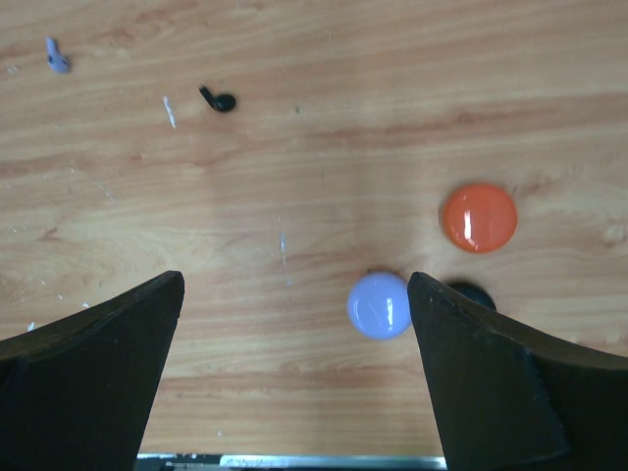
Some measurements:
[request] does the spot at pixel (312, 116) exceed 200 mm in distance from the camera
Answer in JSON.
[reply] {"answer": true}
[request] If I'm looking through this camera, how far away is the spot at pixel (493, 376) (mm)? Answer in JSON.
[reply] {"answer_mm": 84}
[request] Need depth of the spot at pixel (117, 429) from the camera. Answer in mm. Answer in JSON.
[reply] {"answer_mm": 101}
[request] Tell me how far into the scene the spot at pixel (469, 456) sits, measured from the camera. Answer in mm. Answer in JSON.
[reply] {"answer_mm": 96}
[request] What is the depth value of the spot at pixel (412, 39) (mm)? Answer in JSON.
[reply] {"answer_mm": 279}
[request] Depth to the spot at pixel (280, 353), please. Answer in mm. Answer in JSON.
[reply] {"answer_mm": 312}
